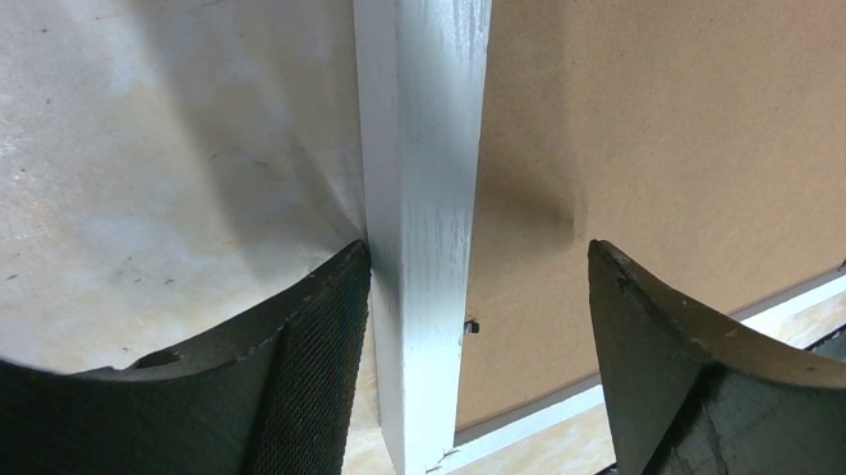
Input: How far forward along the tool axis does the brown board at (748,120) sit relative to the gripper's fingertips? Answer in mm. Leave out the unit.
Output: 48
Input: Is the brown board left or right of the gripper, and by how much? Answer in mm.
Output: 85 to the right
